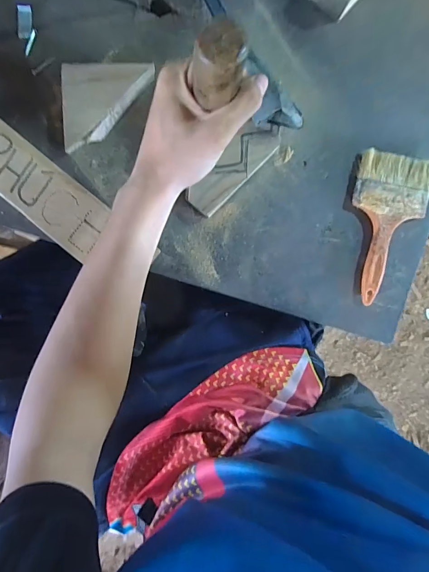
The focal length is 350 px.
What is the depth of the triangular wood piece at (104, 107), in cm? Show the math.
Endpoints: (61, 80), (154, 80)
Physical size ≈ 11.6 cm
Size in pixels = 154 - 61 = 93 px
Distance from the camera = focal length × physical size / size in pixels = 350 × 11.6 / 93 = 43.7 cm
